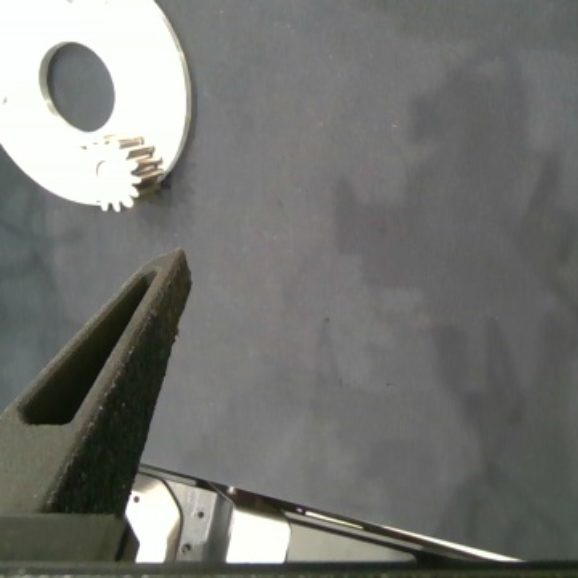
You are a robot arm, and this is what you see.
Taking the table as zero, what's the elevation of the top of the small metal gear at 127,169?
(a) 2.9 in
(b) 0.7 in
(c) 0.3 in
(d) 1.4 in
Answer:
(d) 1.4 in
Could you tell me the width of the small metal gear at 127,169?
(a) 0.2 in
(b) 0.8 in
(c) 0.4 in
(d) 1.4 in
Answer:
(d) 1.4 in
